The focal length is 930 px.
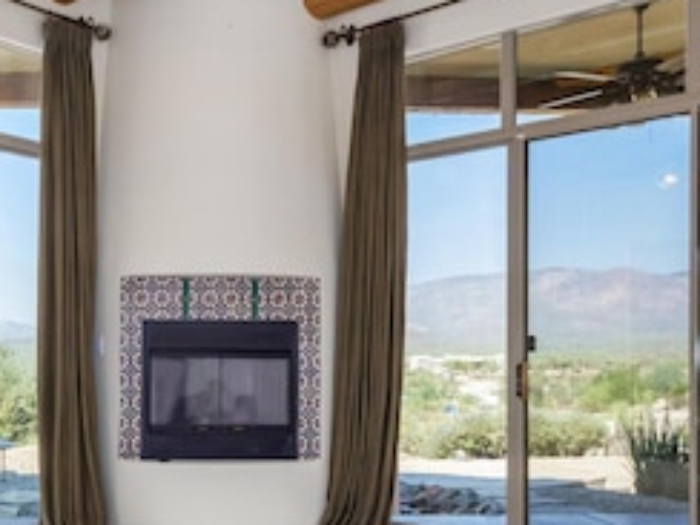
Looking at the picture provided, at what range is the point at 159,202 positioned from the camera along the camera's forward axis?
18.0 feet

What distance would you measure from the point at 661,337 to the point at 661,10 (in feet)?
5.37

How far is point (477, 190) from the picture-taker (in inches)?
224

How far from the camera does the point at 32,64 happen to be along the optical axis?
5.45 metres

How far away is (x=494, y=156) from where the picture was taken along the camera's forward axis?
5658mm

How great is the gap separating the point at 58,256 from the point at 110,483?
1.40m

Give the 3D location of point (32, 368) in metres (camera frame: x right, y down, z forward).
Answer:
(-1.86, 0.62, 5.23)

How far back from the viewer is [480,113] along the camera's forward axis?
18.7ft

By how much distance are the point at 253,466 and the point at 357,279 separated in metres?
1.29

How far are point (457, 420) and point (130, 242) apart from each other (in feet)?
7.23

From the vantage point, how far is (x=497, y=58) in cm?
566

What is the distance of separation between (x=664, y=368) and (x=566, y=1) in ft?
6.51

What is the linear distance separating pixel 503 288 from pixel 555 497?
1.20 m

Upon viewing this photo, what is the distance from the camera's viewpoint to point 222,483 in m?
5.33

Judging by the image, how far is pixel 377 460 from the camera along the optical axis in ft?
18.2

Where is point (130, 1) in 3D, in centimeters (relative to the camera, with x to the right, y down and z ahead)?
(-136, -159, 576)

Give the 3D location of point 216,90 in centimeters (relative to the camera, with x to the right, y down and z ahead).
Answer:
(-81, -100, 558)

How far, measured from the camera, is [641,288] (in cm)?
512
